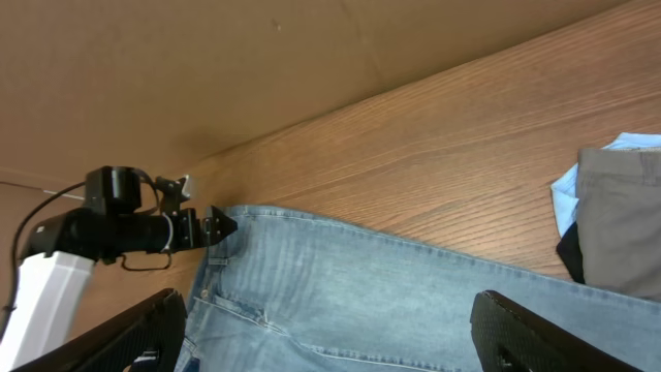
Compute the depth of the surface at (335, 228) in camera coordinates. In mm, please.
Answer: approximately 618 mm
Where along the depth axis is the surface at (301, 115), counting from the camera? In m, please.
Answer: approximately 0.727 m
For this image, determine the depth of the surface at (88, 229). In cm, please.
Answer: approximately 42.1 cm
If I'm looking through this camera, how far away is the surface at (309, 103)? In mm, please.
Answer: approximately 692 mm
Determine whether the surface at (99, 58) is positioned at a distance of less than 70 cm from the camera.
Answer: yes
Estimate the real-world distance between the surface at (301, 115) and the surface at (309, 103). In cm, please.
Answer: approximately 4.3 cm
